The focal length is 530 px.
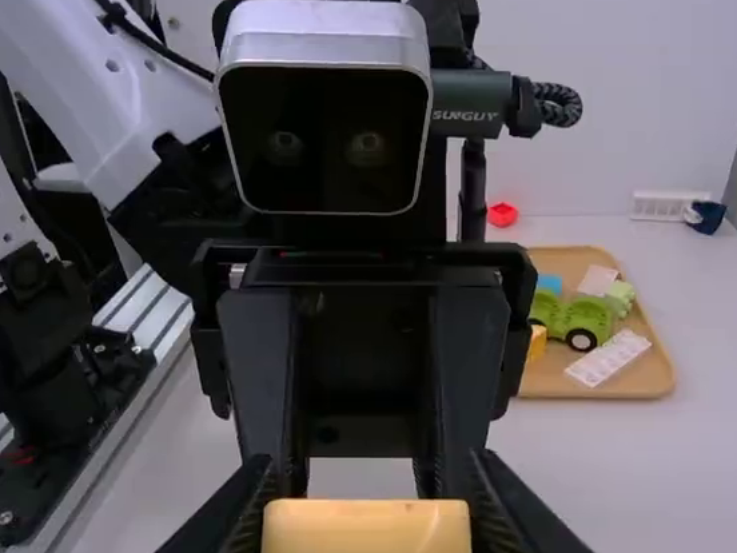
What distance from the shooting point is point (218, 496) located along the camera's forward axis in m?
0.073

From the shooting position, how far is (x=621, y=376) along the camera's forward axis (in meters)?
0.490

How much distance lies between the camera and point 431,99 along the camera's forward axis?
105 mm

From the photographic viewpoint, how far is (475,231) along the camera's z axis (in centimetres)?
17.2

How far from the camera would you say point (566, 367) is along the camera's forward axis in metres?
0.508

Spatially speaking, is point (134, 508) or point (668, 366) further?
point (668, 366)

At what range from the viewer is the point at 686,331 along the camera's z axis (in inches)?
21.38

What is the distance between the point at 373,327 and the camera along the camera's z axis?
0.471 ft

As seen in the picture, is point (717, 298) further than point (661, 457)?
Yes

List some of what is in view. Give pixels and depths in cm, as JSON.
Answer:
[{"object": "yellow block", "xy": [365, 552], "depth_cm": 7.7}]

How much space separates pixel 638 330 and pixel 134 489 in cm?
50.8

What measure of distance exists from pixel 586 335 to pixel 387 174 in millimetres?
464

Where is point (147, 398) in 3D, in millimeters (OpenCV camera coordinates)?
(-213, 118, 501)

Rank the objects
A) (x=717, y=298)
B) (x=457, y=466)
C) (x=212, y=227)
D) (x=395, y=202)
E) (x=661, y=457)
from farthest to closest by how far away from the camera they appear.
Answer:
(x=717, y=298), (x=661, y=457), (x=212, y=227), (x=395, y=202), (x=457, y=466)

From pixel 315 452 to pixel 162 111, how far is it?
0.547 ft

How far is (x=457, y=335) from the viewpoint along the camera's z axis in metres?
0.127

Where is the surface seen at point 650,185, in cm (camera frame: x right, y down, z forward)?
(40.8, -13.2, 75.1)
